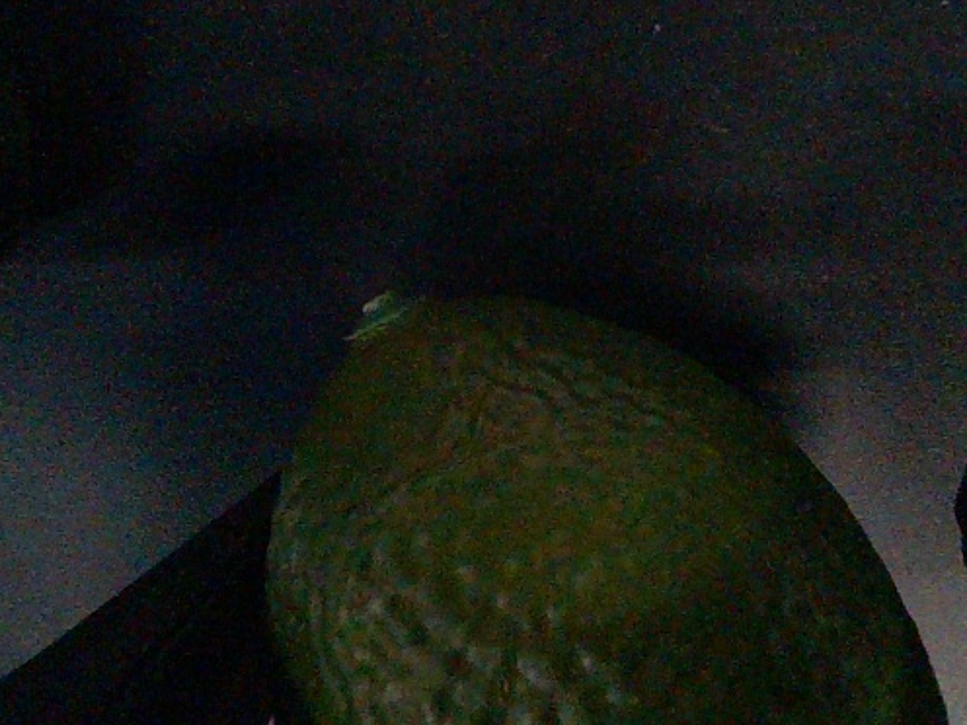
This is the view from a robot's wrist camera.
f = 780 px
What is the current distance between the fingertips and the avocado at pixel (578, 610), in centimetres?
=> 3.8 cm.
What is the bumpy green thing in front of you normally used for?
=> Eating as food
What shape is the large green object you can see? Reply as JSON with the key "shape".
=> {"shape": "rounded oval"}
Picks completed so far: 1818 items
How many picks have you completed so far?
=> I have completed 1818 picks so far.
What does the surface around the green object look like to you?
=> Plain, greyish and dimly lit
